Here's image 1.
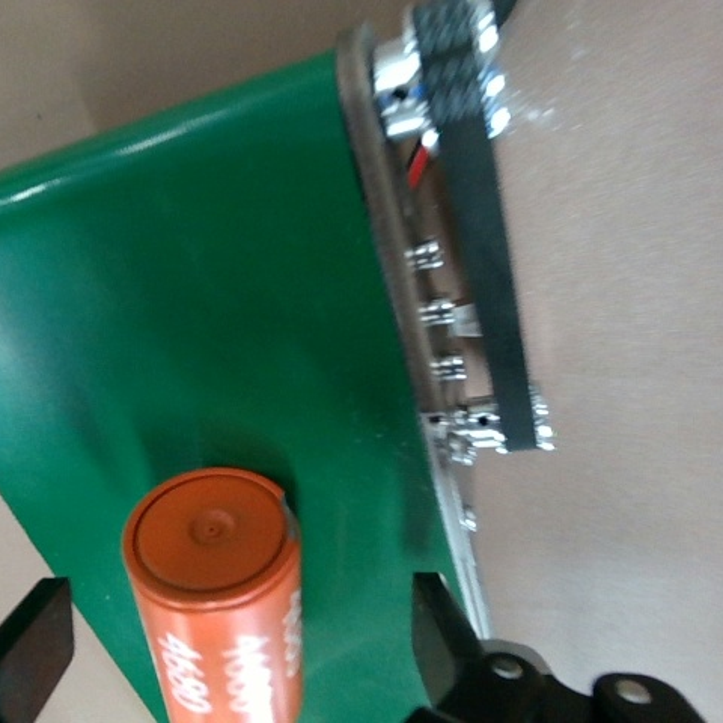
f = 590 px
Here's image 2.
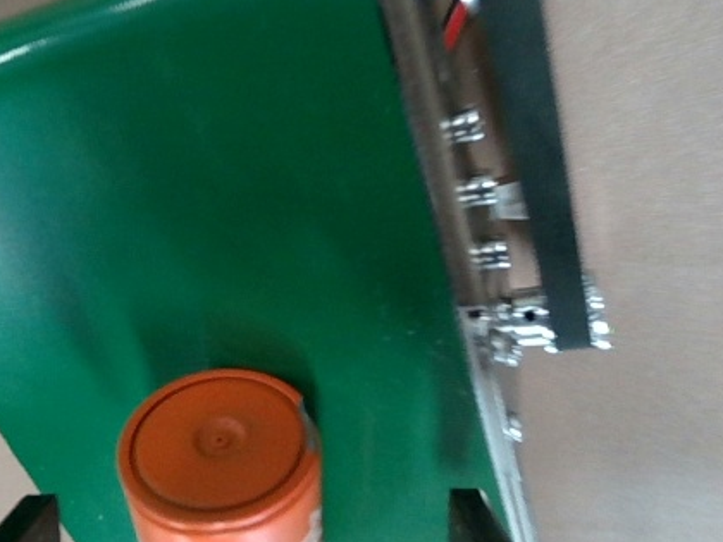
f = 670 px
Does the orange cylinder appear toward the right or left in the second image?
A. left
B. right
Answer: A
